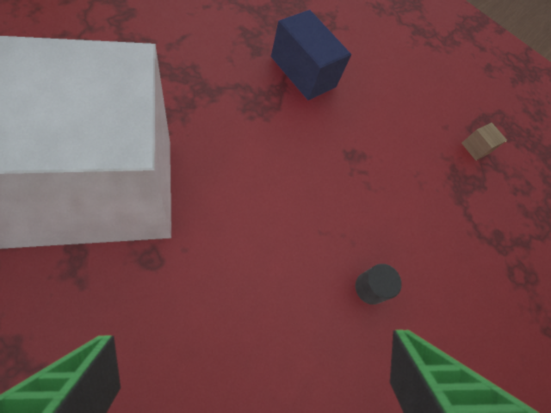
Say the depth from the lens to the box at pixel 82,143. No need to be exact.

approximately 6 in

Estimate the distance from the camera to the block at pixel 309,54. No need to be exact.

approximately 10 in

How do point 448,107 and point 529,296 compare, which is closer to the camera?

point 529,296

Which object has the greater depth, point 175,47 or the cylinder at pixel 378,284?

point 175,47

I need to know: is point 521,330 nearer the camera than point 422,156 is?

yes

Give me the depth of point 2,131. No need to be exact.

approximately 6 in

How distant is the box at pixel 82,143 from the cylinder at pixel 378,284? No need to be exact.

approximately 7 in

